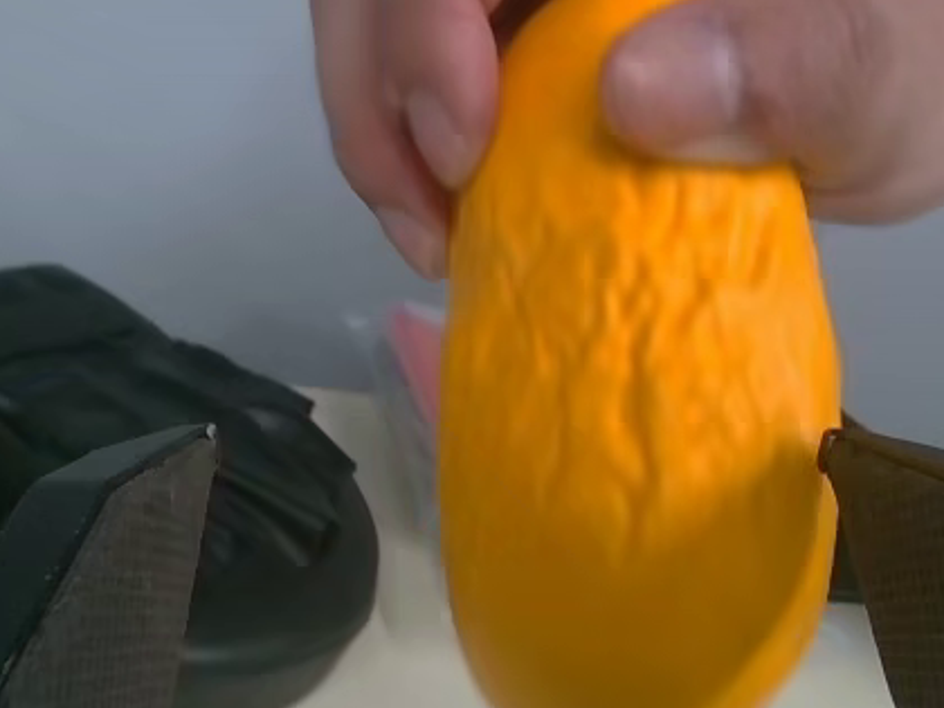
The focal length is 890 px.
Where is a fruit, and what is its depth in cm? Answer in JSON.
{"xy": [641, 365], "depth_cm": 10.0}
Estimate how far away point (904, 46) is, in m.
0.115
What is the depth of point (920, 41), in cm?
12.0
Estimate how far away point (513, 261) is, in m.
0.111
